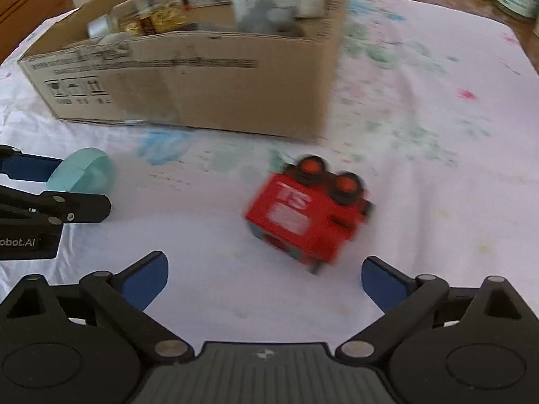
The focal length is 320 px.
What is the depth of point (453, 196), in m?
0.173
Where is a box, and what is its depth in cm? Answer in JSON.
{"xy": [225, 81], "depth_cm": 17.2}
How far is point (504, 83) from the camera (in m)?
0.228
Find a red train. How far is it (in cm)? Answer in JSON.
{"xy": [307, 209], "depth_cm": 14.8}
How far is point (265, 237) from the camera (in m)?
0.162
